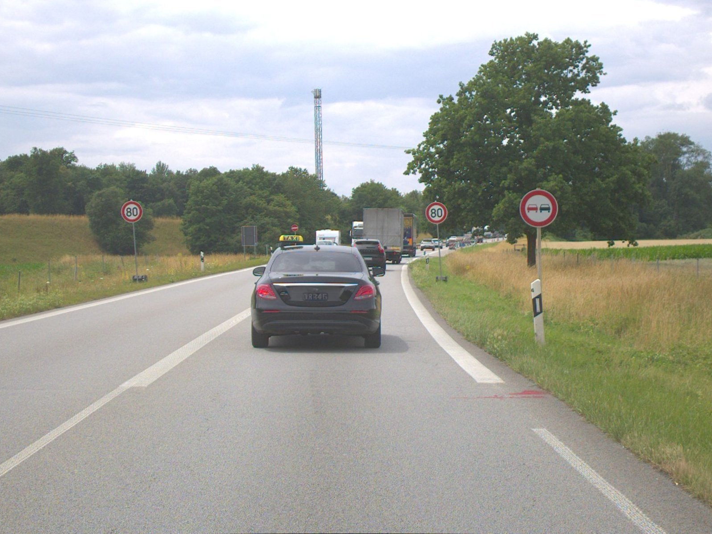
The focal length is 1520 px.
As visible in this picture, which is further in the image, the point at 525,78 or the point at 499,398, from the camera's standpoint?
the point at 525,78

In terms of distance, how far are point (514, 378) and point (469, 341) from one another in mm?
6461

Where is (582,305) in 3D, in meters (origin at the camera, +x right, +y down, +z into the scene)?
(5.19, 0.87, 35.00)

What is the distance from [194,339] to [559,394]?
9.54m

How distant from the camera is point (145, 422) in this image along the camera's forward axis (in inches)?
494

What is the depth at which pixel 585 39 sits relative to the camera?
76.8 m

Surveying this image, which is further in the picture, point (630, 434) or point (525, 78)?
point (525, 78)

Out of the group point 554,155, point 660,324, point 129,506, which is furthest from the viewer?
point 554,155

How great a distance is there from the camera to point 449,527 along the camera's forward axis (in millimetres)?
8013

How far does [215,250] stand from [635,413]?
58.7 m

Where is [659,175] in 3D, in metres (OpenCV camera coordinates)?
(14.92, -4.47, 75.10)

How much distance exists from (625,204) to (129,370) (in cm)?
5806

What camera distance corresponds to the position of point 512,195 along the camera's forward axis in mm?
73213

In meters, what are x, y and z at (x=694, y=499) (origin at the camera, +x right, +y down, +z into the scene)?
(1.99, 1.36, 8.99)

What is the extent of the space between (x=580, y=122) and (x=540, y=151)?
2.43 metres

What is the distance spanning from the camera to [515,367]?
1809cm

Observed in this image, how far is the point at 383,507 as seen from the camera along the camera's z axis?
8.65 meters

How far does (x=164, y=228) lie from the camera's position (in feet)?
174

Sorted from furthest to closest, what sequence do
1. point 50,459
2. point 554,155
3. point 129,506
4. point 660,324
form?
point 554,155 → point 660,324 → point 50,459 → point 129,506

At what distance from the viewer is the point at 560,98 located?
75.5 m

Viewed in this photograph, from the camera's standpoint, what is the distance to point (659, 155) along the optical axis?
76805 millimetres

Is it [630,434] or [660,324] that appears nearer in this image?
[630,434]

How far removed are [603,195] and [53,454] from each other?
63.5 m
